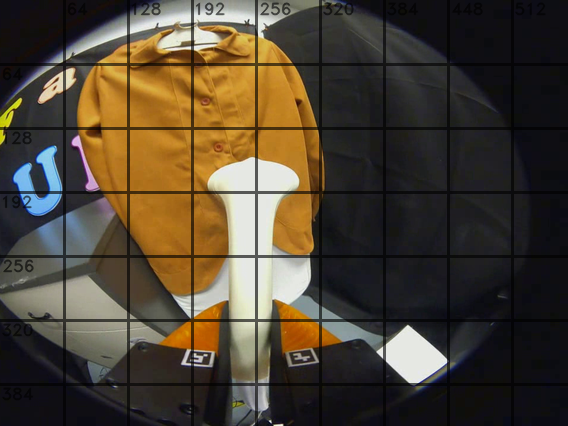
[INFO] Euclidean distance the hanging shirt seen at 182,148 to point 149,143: 2.3in
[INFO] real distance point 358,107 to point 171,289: 34.2in
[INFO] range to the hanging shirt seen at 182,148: 10.5in
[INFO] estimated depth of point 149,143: 9.2in
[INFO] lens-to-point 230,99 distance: 11.1in
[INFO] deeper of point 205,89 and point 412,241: point 412,241
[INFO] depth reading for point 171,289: 13.4in
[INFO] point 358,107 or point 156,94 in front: point 156,94
